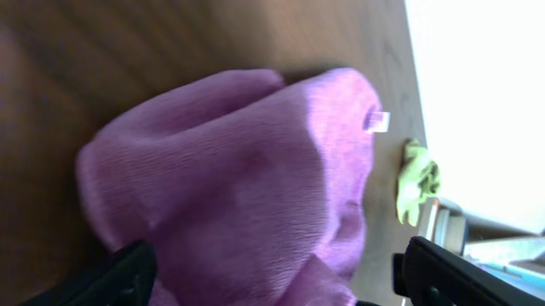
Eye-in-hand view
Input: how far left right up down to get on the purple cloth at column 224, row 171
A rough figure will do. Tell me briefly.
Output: 20 millimetres left and 14 millimetres up.
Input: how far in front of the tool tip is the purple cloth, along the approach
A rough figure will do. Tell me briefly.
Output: 31 millimetres.
